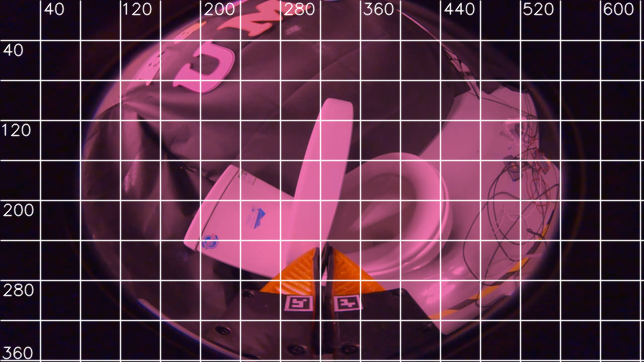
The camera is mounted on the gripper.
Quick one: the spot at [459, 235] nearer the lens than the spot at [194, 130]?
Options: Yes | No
Yes
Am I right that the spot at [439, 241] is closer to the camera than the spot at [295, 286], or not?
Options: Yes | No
No
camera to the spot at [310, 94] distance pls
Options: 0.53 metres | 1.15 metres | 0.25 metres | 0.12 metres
0.53 metres
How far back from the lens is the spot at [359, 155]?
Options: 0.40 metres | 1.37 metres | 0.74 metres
0.74 metres
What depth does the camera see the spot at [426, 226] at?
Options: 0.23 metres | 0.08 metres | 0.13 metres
0.23 metres
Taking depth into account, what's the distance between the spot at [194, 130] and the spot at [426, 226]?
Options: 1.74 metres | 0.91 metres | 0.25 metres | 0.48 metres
0.91 metres
